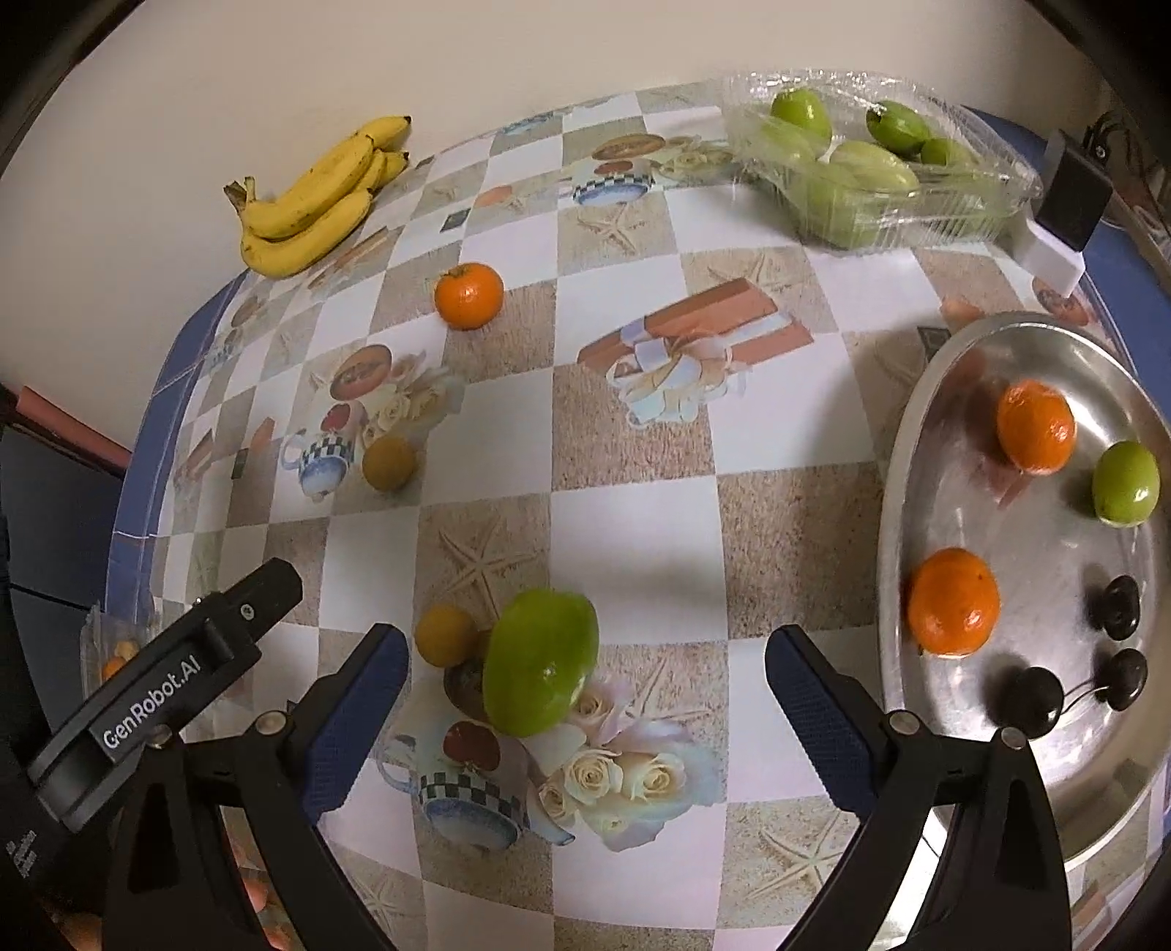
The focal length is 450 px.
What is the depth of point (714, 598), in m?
0.151
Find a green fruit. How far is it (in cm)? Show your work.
Pixel: (542, 645)
Endpoints: (486, 654), (590, 672)
Apparent span = √((590 - 486)² + (672 - 654)²) = 106 px
Actual span ≈ 3.4 cm
Depth = focal length · actual span / apparent span = 450 · 3.4 / 106 = 14.4 cm
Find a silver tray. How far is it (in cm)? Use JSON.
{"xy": [953, 490], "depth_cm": 12.9}
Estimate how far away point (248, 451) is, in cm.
26.8
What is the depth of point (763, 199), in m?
0.197
